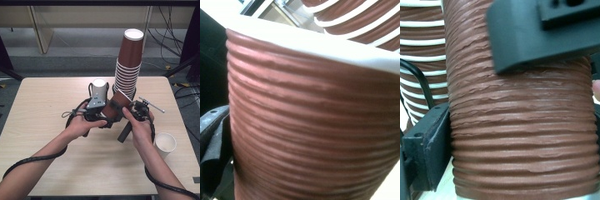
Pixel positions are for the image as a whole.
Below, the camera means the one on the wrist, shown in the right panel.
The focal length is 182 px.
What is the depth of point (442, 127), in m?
0.077
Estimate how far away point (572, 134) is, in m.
0.061
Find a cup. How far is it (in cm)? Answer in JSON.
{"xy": [523, 137], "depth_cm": 5.9}
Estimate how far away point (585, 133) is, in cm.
6.4
